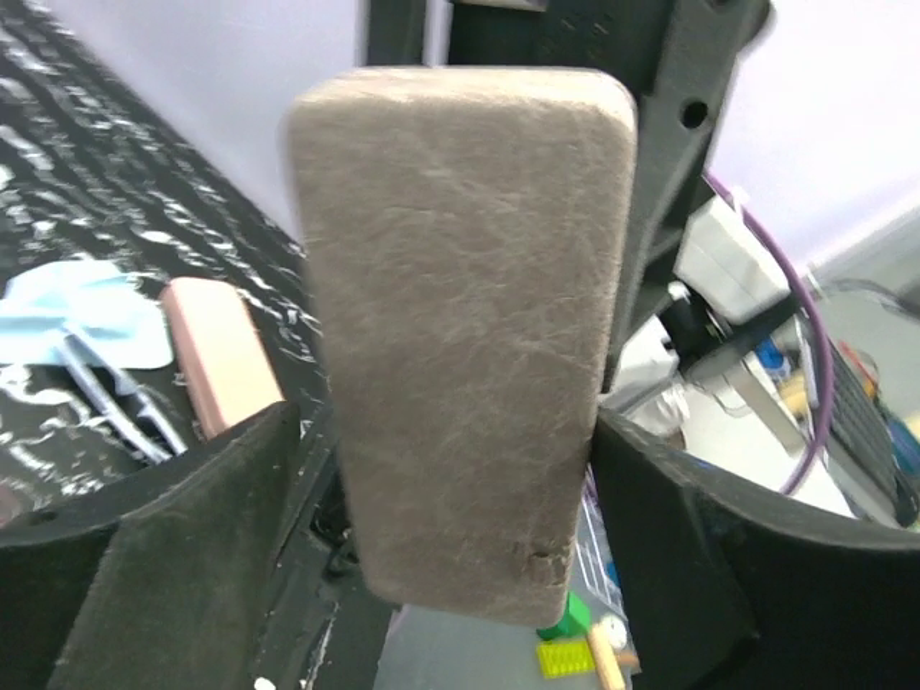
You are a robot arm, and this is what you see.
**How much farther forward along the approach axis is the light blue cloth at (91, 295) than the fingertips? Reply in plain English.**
Measured along the approach axis, the fingertips are short of the light blue cloth by 247 millimeters.

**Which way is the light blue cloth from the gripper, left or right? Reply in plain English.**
Aligning the TCP with the light blue cloth requires a shift to the left.

